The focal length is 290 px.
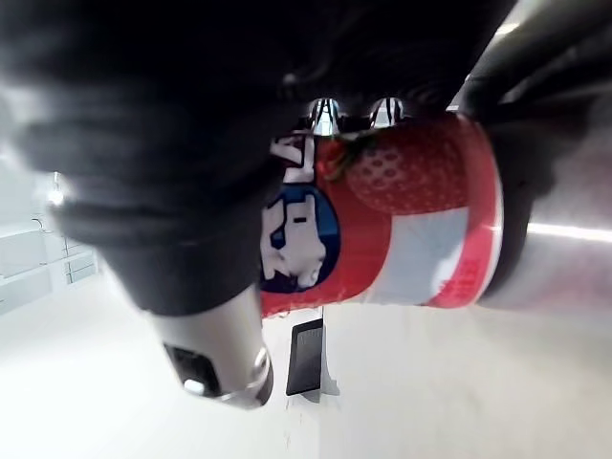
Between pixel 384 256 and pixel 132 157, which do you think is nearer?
pixel 132 157

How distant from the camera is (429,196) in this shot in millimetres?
83

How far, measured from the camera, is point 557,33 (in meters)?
0.083

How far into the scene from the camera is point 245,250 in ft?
0.219

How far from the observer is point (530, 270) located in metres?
0.095

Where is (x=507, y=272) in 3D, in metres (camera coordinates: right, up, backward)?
(0.070, -0.010, -0.097)

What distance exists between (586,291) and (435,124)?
0.071 meters

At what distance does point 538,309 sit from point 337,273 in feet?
0.240

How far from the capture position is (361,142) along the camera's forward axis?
3.39 inches

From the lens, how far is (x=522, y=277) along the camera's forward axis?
96mm

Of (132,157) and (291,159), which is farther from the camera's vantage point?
(291,159)

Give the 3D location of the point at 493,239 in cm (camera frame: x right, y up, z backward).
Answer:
(5.6, 0.0, -8.2)

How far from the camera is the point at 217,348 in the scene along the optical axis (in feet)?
0.249

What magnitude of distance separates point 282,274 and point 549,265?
0.085 metres

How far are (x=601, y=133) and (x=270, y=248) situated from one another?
0.102 m

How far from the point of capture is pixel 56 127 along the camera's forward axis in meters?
0.047

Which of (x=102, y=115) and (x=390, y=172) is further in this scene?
(x=390, y=172)

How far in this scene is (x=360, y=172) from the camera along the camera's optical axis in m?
0.085

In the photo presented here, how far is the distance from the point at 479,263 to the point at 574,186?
0.119 feet

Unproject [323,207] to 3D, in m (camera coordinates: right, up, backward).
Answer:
(0.007, 0.010, -0.084)

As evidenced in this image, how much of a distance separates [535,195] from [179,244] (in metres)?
0.101
